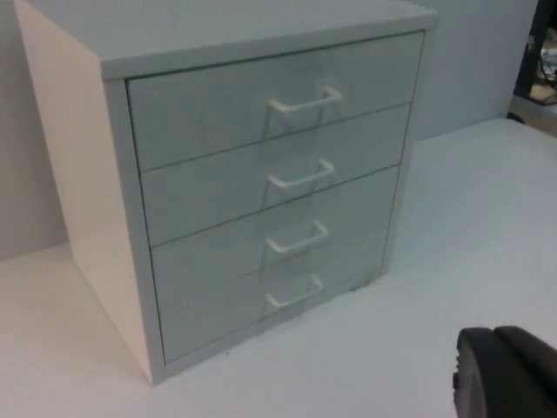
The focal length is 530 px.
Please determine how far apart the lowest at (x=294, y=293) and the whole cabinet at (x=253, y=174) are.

distance from the lowest at (x=294, y=293) to the whole cabinet at (x=253, y=174) is roughly 0.189 m

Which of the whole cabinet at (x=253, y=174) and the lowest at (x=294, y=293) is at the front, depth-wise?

In this photo, of the whole cabinet at (x=253, y=174) and the lowest at (x=294, y=293), the one closer to the camera is the whole cabinet.

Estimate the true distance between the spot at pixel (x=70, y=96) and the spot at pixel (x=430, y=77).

The straight-line distance between the spot at pixel (x=70, y=96) and the spot at pixel (x=430, y=77) is 0.751 m.

